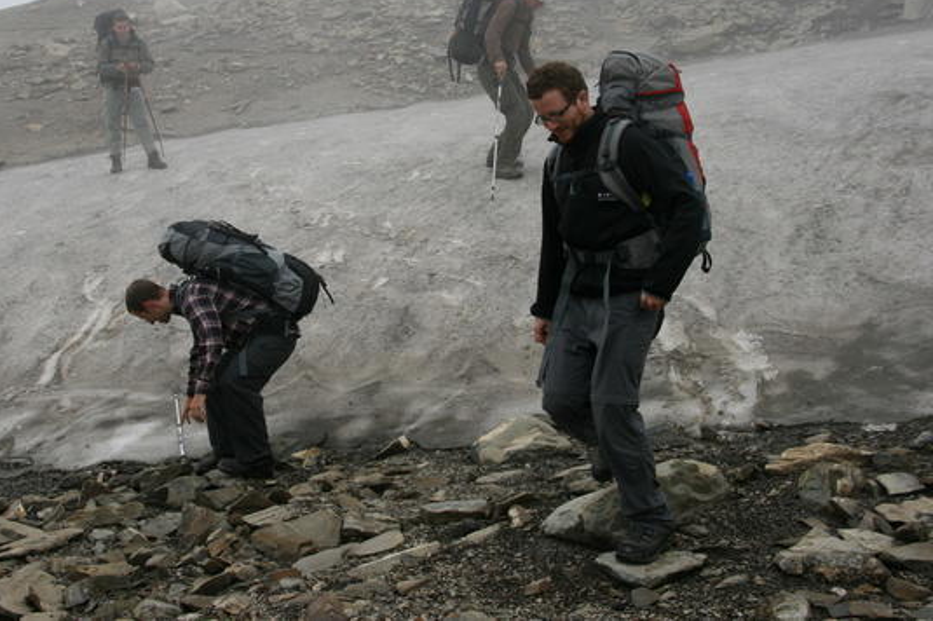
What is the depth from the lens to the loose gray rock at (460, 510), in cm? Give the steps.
Edges: (420, 511), (492, 507)
Real span parallel to the image plane ≈ 39.7 cm
Span in the image = √((492 − 420)² + (511 − 507)²) = 72 px
Focal length ≈ 950 px
Distance from the camera = focal length × real span ÷ span in the image = 950 × 39.7 ÷ 72 = 523.8 cm
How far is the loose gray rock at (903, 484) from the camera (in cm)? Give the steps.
Edges: (879, 484), (924, 484)
Real span parallel to the image plane ≈ 22.1 cm
Span in the image = 924 − 879 = 45 px
Distance from the camera = focal length × real span ÷ span in the image = 950 × 22.1 ÷ 45 = 466.6 cm
